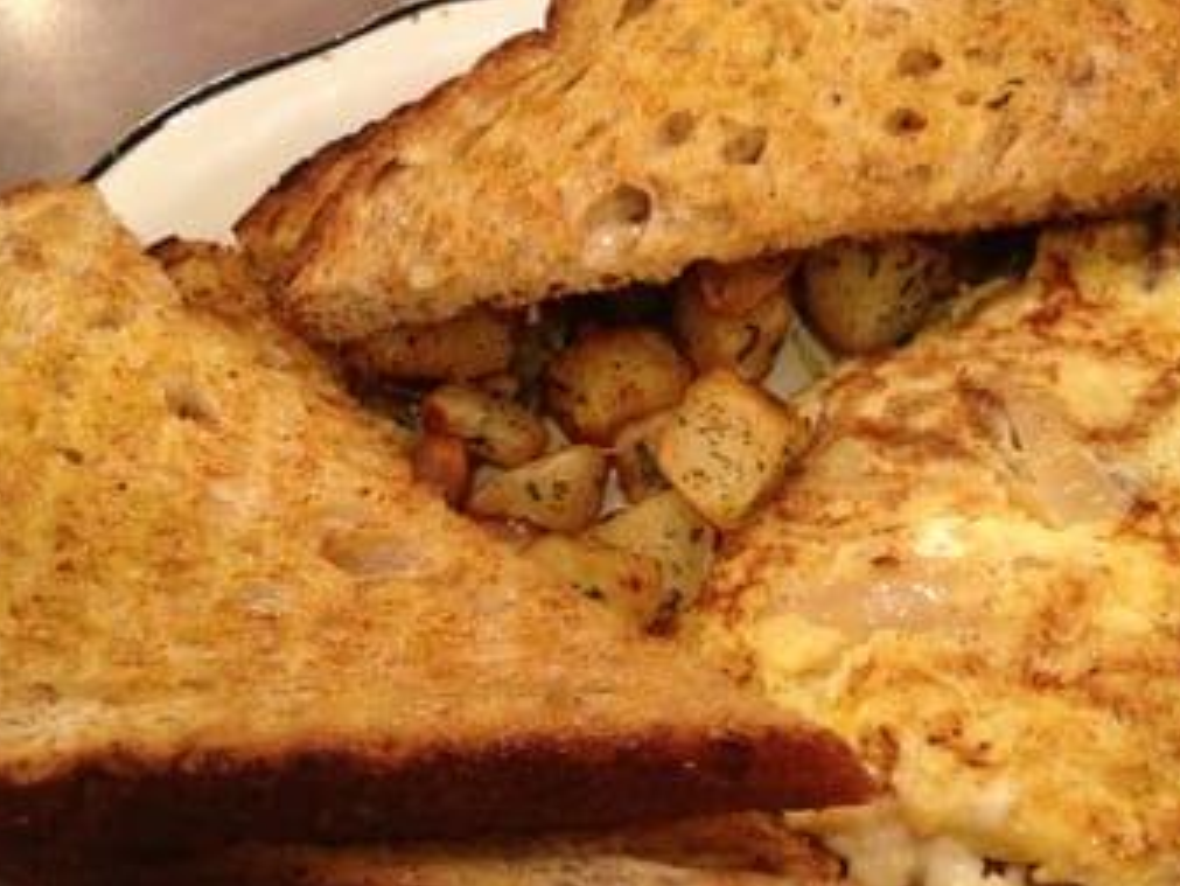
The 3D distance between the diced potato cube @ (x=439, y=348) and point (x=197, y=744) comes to 8.3 cm.
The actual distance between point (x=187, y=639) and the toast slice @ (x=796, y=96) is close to 11.5 cm.
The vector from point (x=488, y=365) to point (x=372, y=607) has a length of 5.6 cm.
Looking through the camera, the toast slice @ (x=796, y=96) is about 42.1 cm away.
